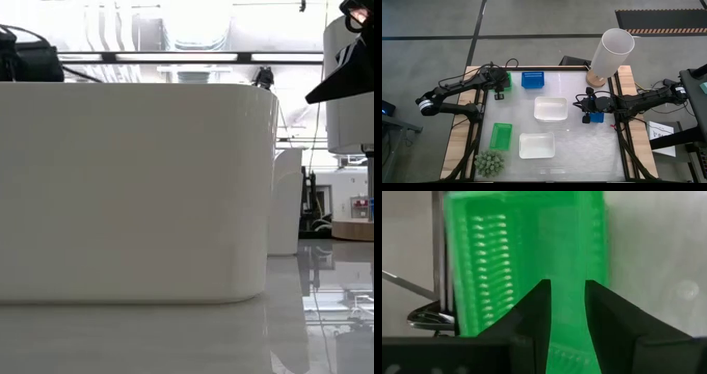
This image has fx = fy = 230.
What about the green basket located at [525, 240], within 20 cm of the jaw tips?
Yep.
